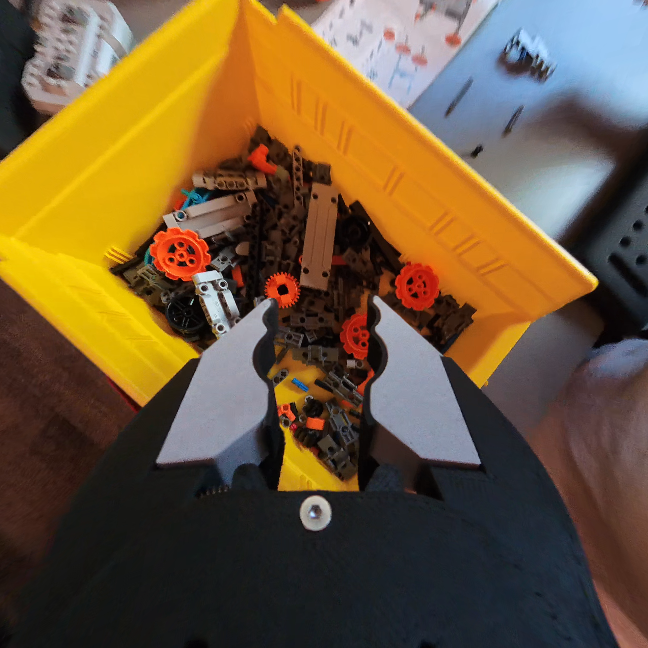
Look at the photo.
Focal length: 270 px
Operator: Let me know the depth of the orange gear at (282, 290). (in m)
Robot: 0.232 metres
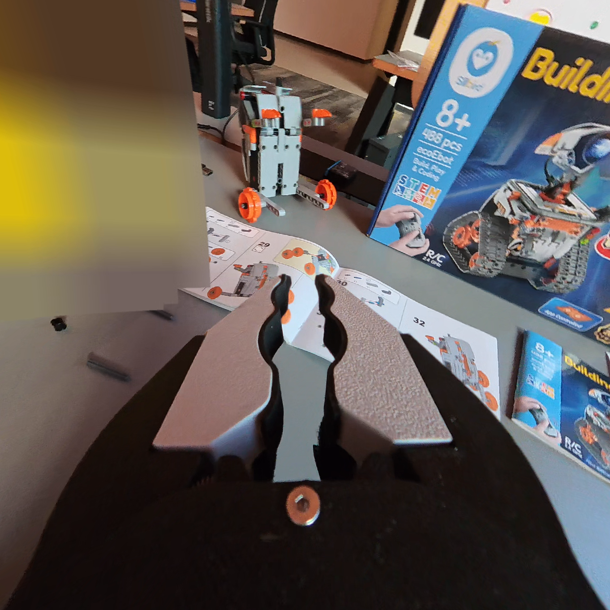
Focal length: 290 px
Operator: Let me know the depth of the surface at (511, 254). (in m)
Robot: 0.317 metres
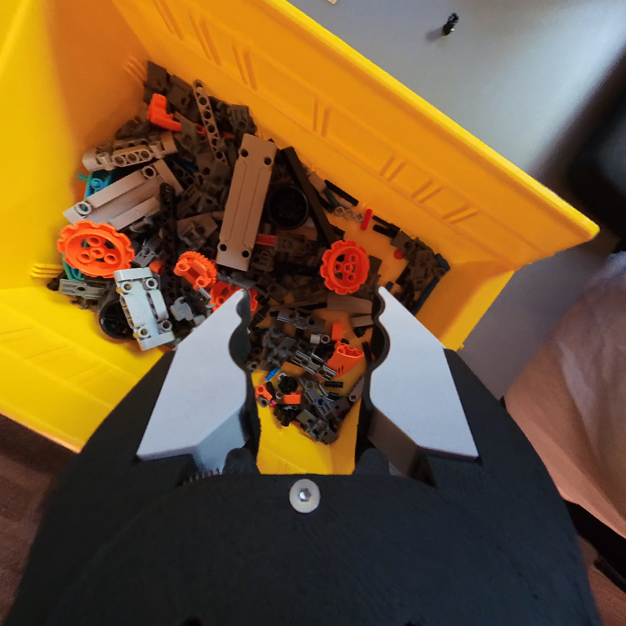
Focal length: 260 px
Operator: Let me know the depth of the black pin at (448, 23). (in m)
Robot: 0.184 metres
